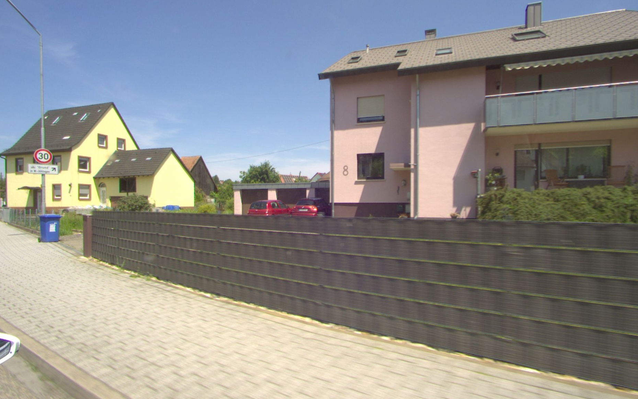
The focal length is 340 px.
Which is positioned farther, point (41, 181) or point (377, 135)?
point (41, 181)

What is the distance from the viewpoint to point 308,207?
759 inches

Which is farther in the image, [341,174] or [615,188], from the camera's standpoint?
[341,174]

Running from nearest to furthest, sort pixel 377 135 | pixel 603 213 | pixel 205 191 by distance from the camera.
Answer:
pixel 603 213 < pixel 377 135 < pixel 205 191

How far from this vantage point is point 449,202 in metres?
14.6

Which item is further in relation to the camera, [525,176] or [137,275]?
[525,176]

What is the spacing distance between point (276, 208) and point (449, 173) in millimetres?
10065

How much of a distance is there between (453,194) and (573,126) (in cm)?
494

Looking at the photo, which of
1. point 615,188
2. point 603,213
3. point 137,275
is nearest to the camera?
point 137,275

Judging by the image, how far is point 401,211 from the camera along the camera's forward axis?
1687 centimetres

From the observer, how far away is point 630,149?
13378 millimetres

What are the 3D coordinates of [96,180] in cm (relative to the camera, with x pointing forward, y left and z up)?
(3692, 2421, 193)

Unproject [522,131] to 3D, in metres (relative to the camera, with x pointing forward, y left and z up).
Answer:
(14.09, -8.43, 2.69)

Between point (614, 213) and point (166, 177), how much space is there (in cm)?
3619

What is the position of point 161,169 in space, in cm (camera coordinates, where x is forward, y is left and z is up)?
(3552, 1644, 300)

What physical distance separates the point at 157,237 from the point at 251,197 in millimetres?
19890

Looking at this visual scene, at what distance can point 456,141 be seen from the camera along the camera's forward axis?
14.6 m

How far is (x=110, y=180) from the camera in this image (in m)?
36.8

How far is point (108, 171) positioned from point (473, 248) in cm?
4163

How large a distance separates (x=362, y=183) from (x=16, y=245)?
14727 mm

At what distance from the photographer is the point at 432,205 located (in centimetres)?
1493

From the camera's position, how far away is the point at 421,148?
49.6ft

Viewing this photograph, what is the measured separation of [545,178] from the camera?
47.4 feet
